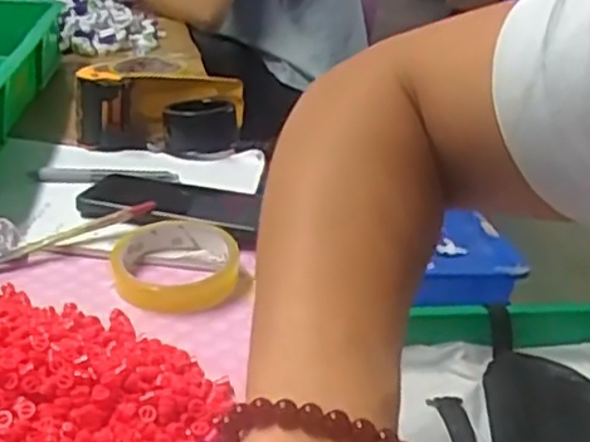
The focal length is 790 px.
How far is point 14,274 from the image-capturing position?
568 mm

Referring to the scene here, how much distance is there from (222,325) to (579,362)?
0.70 meters

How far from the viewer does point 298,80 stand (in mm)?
1613

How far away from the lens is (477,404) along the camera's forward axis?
98.5 cm

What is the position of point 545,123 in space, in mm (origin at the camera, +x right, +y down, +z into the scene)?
(86, -34, 293)

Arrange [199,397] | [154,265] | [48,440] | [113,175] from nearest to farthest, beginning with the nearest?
1. [48,440]
2. [199,397]
3. [154,265]
4. [113,175]

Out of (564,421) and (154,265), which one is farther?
(564,421)

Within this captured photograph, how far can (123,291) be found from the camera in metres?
0.53

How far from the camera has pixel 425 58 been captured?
348 millimetres

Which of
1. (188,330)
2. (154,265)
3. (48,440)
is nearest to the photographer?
(48,440)

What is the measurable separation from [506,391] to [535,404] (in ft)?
0.12

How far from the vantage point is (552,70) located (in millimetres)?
292

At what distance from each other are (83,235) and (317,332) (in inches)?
14.93

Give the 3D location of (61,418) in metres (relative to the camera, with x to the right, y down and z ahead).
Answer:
(-0.121, 0.103, 0.393)

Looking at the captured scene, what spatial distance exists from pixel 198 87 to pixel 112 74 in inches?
3.75

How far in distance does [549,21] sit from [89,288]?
368 millimetres

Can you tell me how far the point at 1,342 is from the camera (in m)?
0.43

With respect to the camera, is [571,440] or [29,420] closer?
[29,420]

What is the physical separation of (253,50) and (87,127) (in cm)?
84.5

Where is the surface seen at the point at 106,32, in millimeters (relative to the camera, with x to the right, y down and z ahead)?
(-312, -313, 1287)

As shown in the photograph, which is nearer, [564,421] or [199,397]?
[199,397]

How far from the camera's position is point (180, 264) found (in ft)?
1.95

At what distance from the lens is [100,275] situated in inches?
22.49
